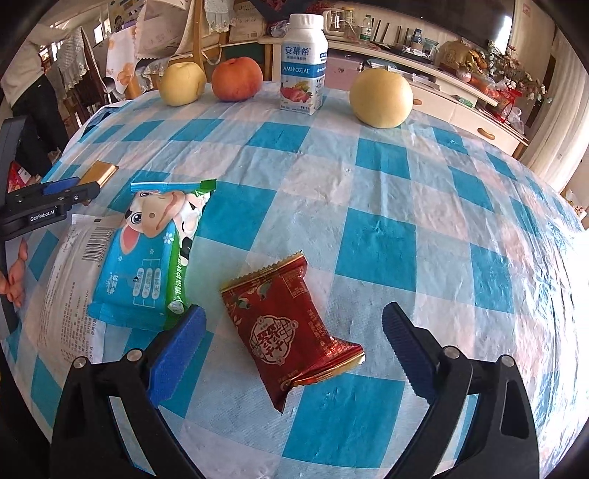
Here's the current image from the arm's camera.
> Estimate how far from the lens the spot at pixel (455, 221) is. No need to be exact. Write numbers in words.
Seventeen centimetres.
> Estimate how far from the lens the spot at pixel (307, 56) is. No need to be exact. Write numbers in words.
Nineteen centimetres.
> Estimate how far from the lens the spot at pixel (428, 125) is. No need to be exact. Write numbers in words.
Twenty-seven centimetres.
